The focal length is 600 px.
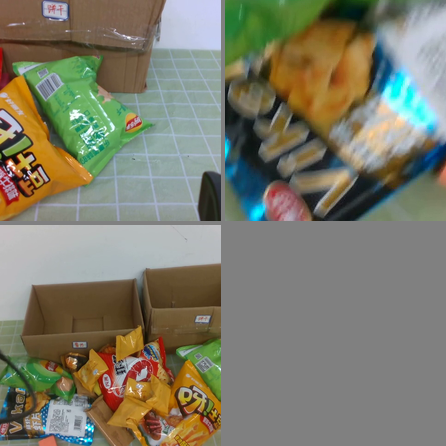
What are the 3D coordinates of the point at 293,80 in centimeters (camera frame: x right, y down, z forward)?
(-2.4, -1.8, 35.4)

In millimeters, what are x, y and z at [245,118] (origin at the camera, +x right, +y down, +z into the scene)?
(-53, 4, 354)

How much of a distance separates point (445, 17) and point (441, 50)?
0.02 meters

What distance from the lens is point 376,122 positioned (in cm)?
34.0

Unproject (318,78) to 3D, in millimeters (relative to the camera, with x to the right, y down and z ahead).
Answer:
(-10, -18, 350)

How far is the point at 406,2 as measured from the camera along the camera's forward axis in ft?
1.14

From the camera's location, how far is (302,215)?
346 mm

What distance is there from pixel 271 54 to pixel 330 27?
3.8 cm

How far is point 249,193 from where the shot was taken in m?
0.35

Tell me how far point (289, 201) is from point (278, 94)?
0.06m

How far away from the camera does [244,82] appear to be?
0.36 m

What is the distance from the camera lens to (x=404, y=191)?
38.3cm

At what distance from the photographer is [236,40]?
30.8 centimetres

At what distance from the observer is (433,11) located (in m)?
0.34

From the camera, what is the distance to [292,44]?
35.9 cm

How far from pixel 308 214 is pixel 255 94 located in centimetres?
7.7

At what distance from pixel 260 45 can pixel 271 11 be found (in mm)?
22
